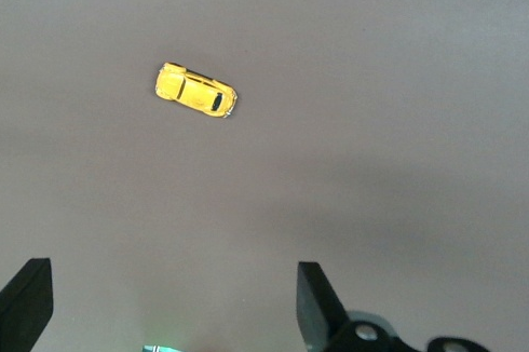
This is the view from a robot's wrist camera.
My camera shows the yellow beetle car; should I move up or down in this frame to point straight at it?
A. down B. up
B
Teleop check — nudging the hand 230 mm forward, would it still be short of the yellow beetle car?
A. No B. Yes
B
